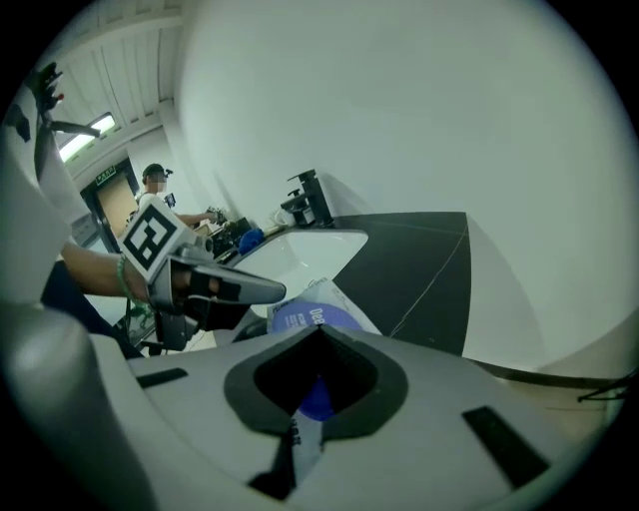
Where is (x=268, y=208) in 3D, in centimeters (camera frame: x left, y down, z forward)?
(29.1, -25.2, 79.7)

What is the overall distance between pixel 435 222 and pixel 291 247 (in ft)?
1.699

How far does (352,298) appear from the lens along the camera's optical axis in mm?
189

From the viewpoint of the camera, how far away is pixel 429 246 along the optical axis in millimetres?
213

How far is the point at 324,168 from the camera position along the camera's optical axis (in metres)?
0.434

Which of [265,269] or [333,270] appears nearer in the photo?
[333,270]

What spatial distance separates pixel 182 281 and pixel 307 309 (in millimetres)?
130

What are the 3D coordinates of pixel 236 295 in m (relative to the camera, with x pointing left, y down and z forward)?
(0.085, 0.043, 0.138)

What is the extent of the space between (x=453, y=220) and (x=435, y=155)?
0.458ft

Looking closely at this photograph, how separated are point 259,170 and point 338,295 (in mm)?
748

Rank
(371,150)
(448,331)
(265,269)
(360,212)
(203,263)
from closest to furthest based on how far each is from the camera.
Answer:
(448,331)
(203,263)
(371,150)
(360,212)
(265,269)

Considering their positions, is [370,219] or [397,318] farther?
[370,219]

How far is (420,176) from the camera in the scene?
0.916 feet

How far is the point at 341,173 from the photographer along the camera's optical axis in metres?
0.410

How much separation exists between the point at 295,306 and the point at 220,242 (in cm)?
106.6

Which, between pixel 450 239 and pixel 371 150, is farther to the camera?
pixel 371 150

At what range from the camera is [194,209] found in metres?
1.653

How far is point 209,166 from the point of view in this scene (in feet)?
3.696

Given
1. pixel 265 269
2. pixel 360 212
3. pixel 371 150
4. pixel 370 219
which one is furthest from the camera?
pixel 265 269

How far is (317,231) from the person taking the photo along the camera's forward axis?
492mm

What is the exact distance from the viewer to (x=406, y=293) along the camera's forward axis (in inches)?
6.34

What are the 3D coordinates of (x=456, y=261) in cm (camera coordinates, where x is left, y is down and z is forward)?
(-18.5, 1.2, 16.3)

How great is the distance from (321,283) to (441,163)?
0.340 meters
